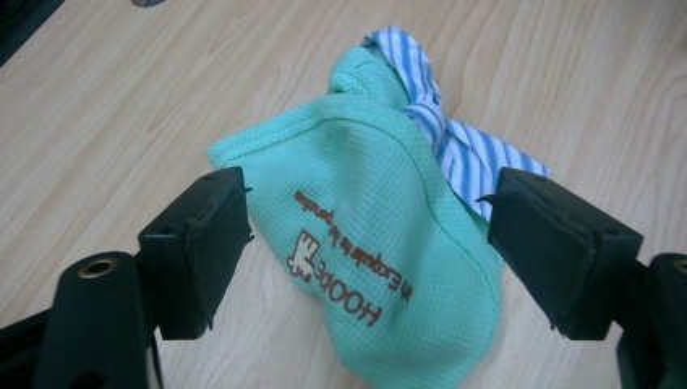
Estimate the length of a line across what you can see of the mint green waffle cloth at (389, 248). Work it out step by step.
True size ≈ 15.7 cm
Opposite edges: (297, 108), (469, 370)
Apparent size = √((469 − 297)² + (370 − 108)²) = 313 px
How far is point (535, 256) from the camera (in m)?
0.085
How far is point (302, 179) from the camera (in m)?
0.192
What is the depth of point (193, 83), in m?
0.264
